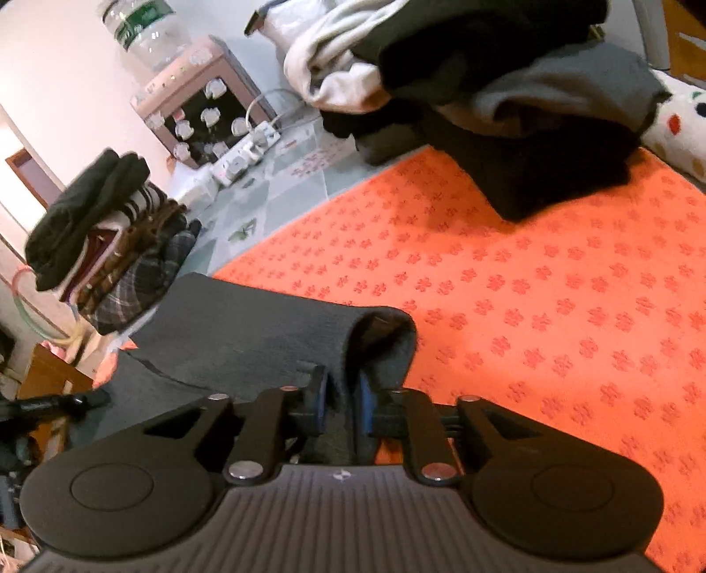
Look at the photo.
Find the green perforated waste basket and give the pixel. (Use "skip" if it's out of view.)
skip
Locate a power strip and estimate the distance from the camera (centimeters). (Use "skip" if it's out of view.)
(247, 154), 64.8 cm
Of point (64, 324) and point (192, 243), which is a longer way from the camera?
point (64, 324)
Where in the image can you see the orange mat? (Use "skip" if it's out of view.)
(530, 287)
